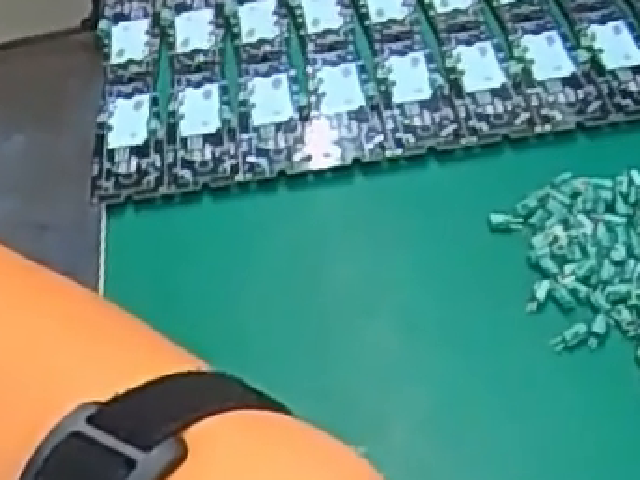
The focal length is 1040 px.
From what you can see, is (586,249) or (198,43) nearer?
(586,249)

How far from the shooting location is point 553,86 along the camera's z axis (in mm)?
414

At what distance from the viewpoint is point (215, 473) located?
0.229 metres

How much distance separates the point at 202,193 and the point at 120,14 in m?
0.130

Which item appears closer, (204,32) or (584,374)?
(584,374)

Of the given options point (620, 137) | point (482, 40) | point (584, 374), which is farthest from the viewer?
point (482, 40)

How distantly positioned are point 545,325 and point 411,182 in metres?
0.083

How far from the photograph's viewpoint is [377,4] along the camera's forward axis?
46.3cm

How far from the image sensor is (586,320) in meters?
0.336

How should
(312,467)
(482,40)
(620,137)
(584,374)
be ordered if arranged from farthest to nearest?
(482,40)
(620,137)
(584,374)
(312,467)

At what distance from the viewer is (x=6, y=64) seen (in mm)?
1462

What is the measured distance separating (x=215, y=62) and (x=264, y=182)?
0.079m

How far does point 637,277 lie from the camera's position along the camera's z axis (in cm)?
34.1

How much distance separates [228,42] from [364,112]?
8.0 cm

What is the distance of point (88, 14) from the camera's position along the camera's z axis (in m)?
1.386

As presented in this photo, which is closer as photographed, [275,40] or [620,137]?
[620,137]

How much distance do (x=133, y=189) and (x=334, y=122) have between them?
83 millimetres

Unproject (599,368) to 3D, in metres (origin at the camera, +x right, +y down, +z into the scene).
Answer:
(0.088, 0.040, 0.326)

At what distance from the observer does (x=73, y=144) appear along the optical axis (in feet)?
4.807

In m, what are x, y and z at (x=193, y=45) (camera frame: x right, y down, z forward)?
(-0.056, -0.086, 0.457)

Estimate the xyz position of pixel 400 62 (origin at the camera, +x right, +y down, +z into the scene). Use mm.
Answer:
(34, -75, 433)

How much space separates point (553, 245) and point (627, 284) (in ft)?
0.098

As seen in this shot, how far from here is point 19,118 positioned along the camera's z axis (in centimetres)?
147.6
